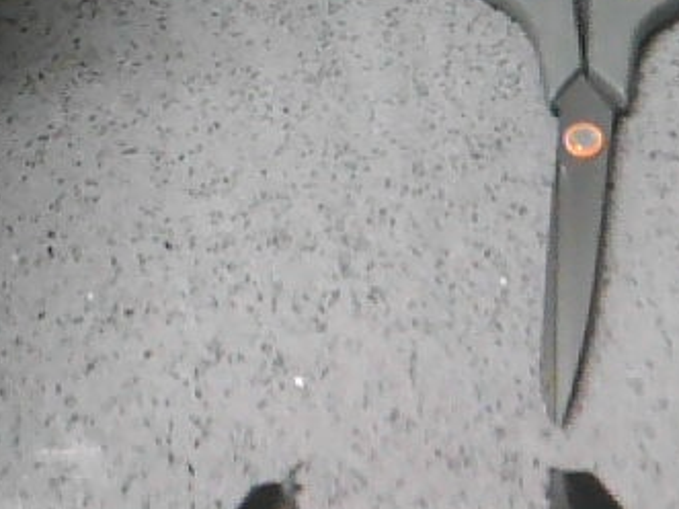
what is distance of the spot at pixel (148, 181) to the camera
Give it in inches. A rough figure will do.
12 in

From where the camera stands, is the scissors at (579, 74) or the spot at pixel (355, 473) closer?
the spot at pixel (355, 473)

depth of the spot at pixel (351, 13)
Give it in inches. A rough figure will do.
13 in

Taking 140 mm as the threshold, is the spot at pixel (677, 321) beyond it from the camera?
yep

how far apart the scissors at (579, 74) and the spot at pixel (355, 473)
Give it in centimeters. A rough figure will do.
13 cm

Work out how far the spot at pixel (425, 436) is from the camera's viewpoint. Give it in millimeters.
241 mm

